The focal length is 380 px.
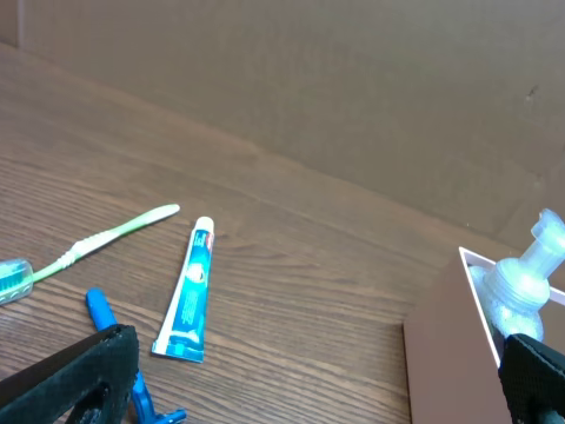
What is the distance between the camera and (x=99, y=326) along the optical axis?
25.9cm

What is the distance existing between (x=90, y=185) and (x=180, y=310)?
0.182 meters

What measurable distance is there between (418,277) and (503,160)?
0.867ft

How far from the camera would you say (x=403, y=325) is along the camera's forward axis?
1.219 feet

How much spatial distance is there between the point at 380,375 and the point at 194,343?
15.5 cm

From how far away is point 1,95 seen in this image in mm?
465

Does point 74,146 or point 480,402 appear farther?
point 74,146

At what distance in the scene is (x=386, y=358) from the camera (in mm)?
329

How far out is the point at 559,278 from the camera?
59.7 centimetres

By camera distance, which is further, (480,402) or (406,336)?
(406,336)

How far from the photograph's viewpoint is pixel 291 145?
599mm

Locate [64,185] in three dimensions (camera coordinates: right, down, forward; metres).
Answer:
(-0.202, -0.025, 0.374)

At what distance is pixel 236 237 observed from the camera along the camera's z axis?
1.307 feet

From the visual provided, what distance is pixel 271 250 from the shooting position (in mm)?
400

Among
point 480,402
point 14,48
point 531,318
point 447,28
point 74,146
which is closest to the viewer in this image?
point 480,402

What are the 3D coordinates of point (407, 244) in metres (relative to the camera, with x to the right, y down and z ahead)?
(0.173, 0.045, 0.514)

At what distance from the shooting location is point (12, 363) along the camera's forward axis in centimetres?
23.2

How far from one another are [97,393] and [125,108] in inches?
20.78

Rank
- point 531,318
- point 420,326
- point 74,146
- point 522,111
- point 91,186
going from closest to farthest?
point 531,318 → point 420,326 → point 91,186 → point 74,146 → point 522,111

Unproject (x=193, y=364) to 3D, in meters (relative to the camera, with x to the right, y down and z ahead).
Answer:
(-0.060, 0.104, 0.267)

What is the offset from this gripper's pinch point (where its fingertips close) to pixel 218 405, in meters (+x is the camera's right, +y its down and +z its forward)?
(-0.049, 0.090, 0.154)

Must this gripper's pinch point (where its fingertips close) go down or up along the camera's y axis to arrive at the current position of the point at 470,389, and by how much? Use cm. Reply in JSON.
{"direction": "down", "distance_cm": 8.0}

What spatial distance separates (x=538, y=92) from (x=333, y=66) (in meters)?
0.294

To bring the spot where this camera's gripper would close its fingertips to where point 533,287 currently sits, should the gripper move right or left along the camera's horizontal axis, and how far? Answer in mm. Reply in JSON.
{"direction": "right", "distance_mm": 170}

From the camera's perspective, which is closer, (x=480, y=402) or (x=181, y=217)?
(x=480, y=402)

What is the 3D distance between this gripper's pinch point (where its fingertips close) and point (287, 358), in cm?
21.6

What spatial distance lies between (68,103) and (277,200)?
29.1cm
